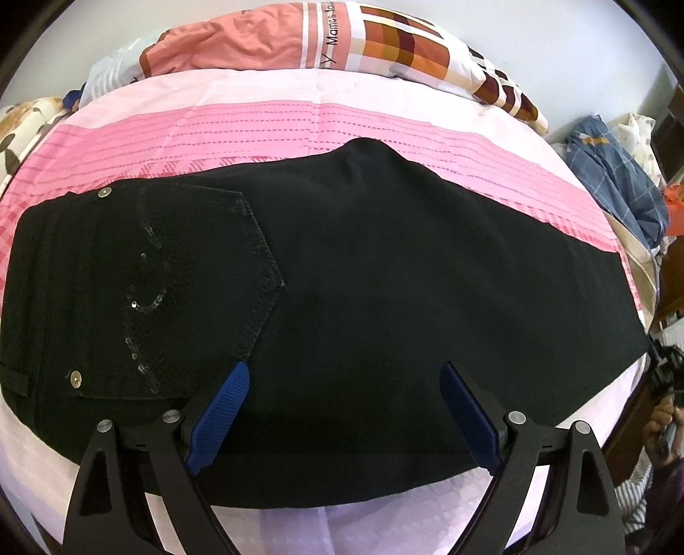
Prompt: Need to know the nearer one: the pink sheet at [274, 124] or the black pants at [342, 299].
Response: the black pants

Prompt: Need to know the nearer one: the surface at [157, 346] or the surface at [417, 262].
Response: the surface at [157, 346]

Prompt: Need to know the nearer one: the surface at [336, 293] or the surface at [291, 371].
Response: the surface at [291, 371]

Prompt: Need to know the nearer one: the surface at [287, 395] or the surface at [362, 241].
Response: the surface at [287, 395]

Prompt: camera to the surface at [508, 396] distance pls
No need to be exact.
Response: 13 cm

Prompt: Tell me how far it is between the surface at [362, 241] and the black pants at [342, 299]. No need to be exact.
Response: 4 cm

